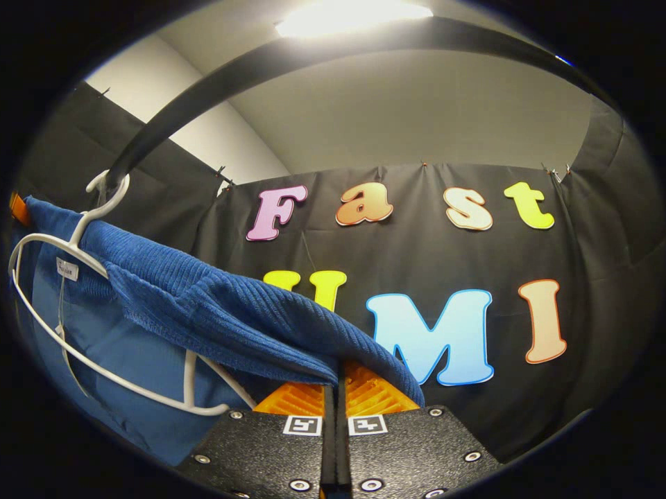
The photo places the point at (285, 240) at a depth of 977 millimeters.
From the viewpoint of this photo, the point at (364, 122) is 1754 millimeters away.
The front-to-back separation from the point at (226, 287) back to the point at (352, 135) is 1834 millimeters.
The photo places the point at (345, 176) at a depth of 1068 millimeters.
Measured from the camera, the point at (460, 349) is 517 millimeters away.
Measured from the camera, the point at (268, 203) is 1107 millimeters away.
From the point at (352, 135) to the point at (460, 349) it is 2161 millimeters.
